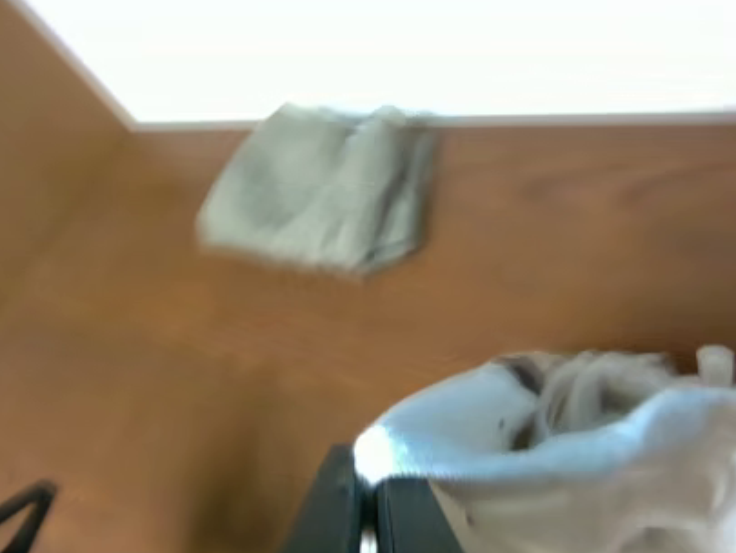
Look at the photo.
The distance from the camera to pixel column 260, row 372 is 60.4 cm.
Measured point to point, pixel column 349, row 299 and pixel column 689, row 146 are 35.4 cm apart.
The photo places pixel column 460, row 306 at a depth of 54.9 cm.
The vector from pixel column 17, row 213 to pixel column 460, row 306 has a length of 69.2 cm.
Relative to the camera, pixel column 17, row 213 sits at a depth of 86.5 cm.
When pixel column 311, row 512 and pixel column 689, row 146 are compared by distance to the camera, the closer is pixel column 311, row 512.
